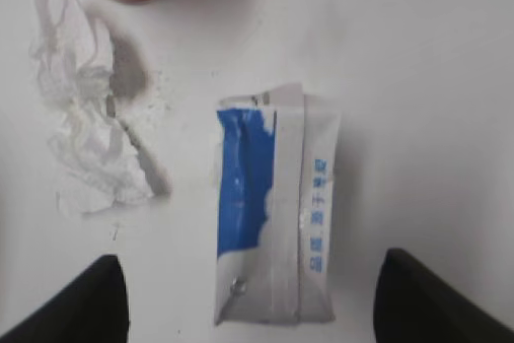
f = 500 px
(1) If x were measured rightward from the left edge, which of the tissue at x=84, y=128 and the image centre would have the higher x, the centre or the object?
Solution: the centre
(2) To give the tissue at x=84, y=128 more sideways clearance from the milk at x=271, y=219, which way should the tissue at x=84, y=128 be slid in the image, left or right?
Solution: left
